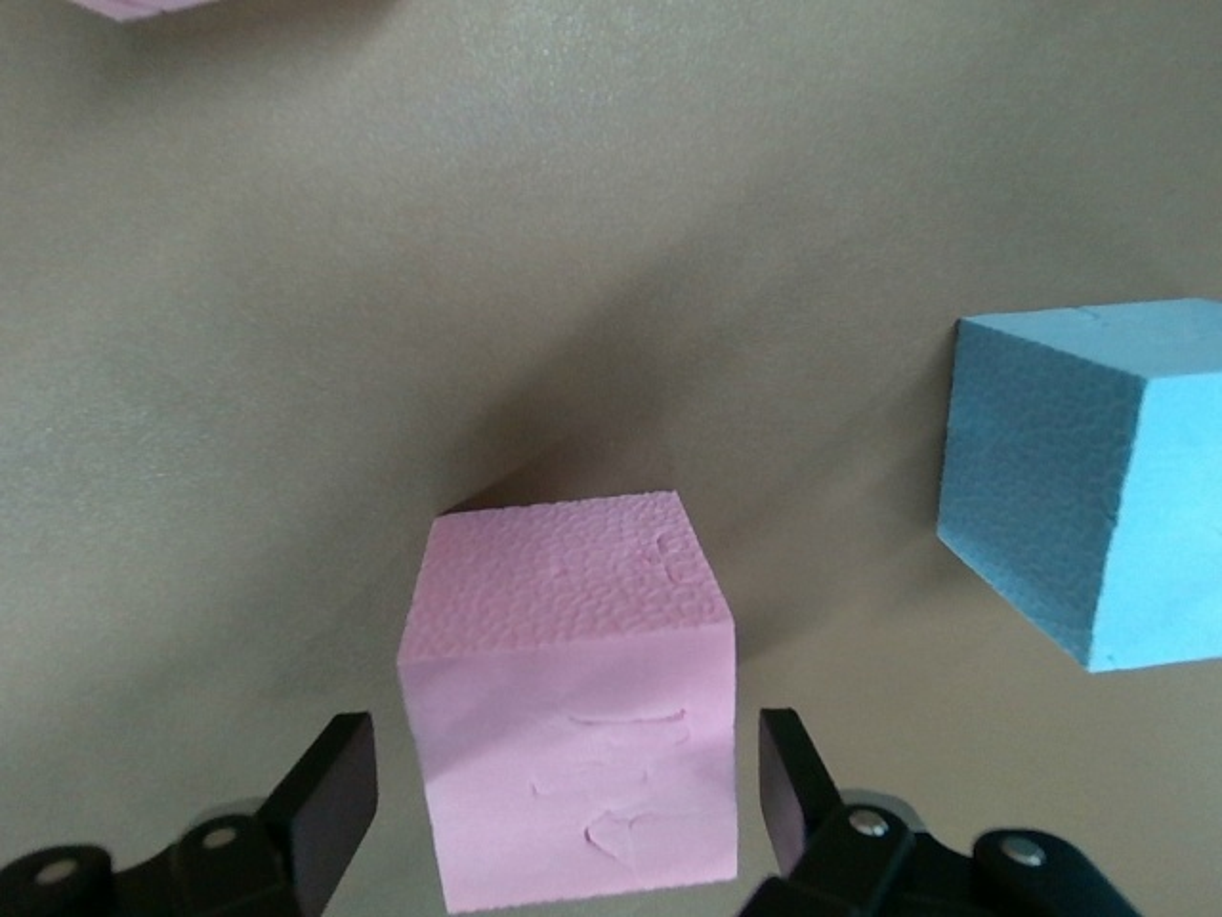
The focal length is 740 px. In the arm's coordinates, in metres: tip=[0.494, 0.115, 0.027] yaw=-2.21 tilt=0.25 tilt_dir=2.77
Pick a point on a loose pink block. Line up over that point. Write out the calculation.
Loose pink block: at (568, 705)
Going straight down, the gripper lands at: (567, 730)
Error right in the picture: about 0.001 m
Error up in the picture: about 0.028 m
Picture right, in the arm's axes = (cos(yaw), sin(yaw)) = (cos(-2.21), sin(-2.21)) = (-0.597, -0.803)
Picture up, in the arm's axes = (-sin(yaw), cos(yaw)) = (0.803, -0.597)
Move = error right * picture right + error up * picture up = 0.001 * (-0.597, -0.803) + 0.028 * (0.803, -0.597) = (0.022, -0.018) m
Goal = tip + move = (0.494, 0.115) + (0.022, -0.018) = (0.516, 0.097) m
Length of the move = sqrt(0.022^2 + (-0.018)^2) = 0.028 m
Lined up before the move (within 0.02 m)? 0.028 >= 0.02, so no
